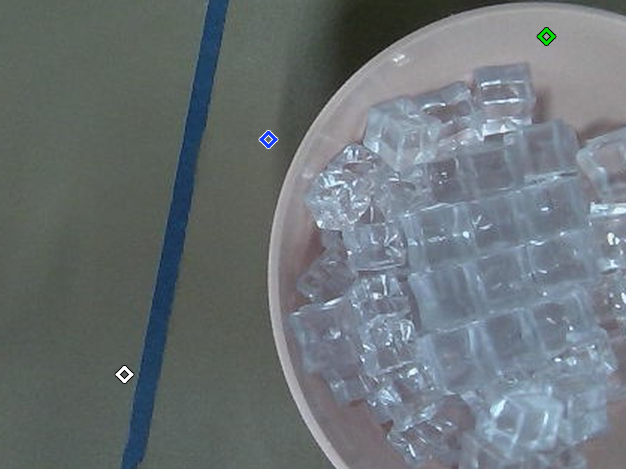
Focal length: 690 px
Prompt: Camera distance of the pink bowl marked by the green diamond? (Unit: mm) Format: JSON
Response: {"answer_mm": 282}

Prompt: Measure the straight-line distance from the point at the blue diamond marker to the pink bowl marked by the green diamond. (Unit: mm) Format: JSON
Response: {"answer_mm": 133}

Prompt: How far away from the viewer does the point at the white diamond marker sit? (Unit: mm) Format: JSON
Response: {"answer_mm": 327}

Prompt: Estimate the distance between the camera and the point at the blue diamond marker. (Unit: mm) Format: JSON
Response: {"answer_mm": 340}

